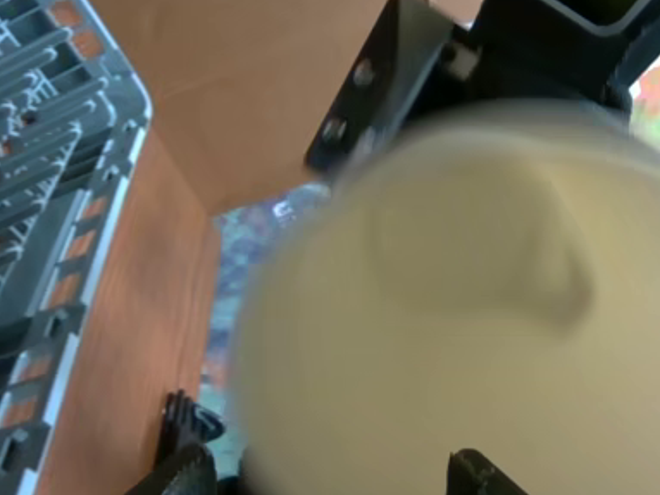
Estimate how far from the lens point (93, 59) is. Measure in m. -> 0.591
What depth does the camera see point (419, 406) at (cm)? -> 13.2
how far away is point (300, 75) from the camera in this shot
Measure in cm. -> 85.0
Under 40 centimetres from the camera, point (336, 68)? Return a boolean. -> False
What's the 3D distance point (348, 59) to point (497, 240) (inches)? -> 30.3
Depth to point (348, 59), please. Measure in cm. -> 84.6
